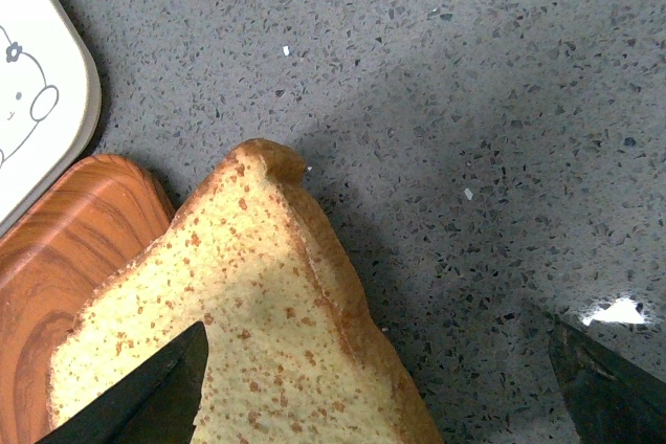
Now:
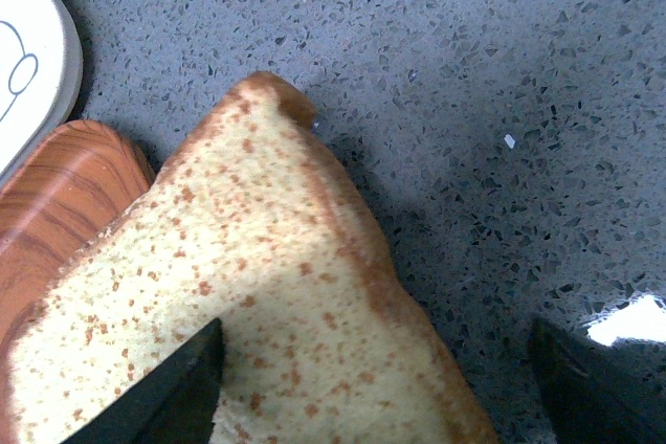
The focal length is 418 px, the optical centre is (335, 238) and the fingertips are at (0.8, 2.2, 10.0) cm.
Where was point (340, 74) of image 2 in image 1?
[331, 127]
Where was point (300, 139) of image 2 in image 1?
[284, 203]
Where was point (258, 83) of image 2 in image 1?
[251, 150]
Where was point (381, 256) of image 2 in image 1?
[353, 302]
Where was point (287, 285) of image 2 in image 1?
[275, 324]
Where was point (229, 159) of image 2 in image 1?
[228, 214]
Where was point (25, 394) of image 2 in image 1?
[64, 392]
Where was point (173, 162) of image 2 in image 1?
[183, 212]
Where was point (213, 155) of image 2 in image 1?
[215, 209]
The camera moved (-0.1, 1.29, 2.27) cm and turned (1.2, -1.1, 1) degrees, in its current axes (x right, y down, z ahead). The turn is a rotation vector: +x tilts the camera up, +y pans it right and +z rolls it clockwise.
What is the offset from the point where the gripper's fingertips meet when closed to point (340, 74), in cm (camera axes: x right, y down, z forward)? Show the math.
In image 1: (331, 127)
Lens distortion: small
Corrected for the turn = (331, 127) rotated by (-1.2, 1.1, -1) degrees = (337, 136)
Parallax in y = 136 - 74 = 62 px
Pixels from centre = 136 - 238 = -102 px
Depth = (focal length × move down - pixels from centre × move ahead) / parallax = (418 × 1.29 - (-102) × 2.27) / 62 = (539.22 - (-231.54)) / 62 = 770.76 / 62 = 12.4 cm
Right of the camera = (x - centre x) × depth / focal length = (340 - 335) × 12.4 / 418 = 0.1 cm
Down from the camera = (y - centre y) × depth / focal length = (74 - 238) × 12.4 / 418 = -4.9 cm
Offset = (right, down, depth) - fingertips = (0.1, -4.9, 12.4) - (0.8, 2.2, 10.0) = (-0.7, -7.1, 2.4) cm
Between the fingers? no
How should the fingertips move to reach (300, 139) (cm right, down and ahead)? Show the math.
In image 1: (284, 203)
Lens distortion: small
Corrected for the turn = (284, 203) rotated by (-1.2, 1.1, -1) degrees = (292, 213)
Parallax in y = 213 - 139 = 74 px
Pixels from centre = 213 - 238 = -25 px
Depth = (focal length × move down - pixels from centre × move ahead) / parallax = (418 × 1.29 - (-25) × 2.27) / 74 = (539.22 - (-56.75)) / 74 = 595.97 / 74 = 8.1 cm
Right of the camera = (x - centre x) × depth / focal length = (300 - 335) × 8.1 / 418 = -0.7 cm
Down from the camera = (y - centre y) × depth / focal length = (139 - 238) × 8.1 / 418 = -1.9 cm
Offset = (right, down, depth) - fingertips = (-0.7, -1.9, 8.1) - (0.8, 2.2, 10.0) = (-1.5, -4.1, -1.9) cm
Between the fingers? no
